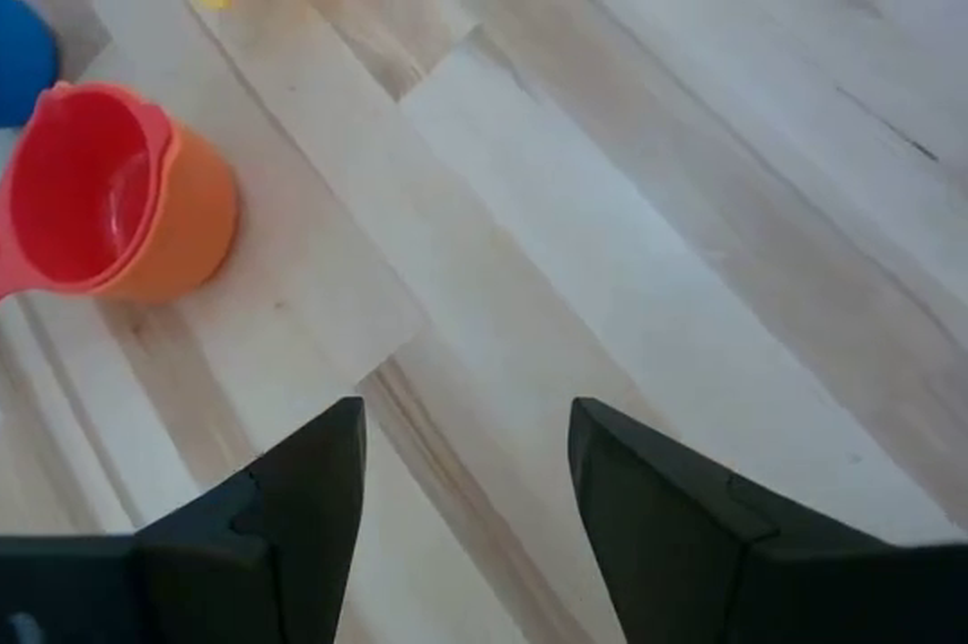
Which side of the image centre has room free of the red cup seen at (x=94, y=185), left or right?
Right.
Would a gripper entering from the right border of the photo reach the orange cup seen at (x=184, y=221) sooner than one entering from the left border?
No.
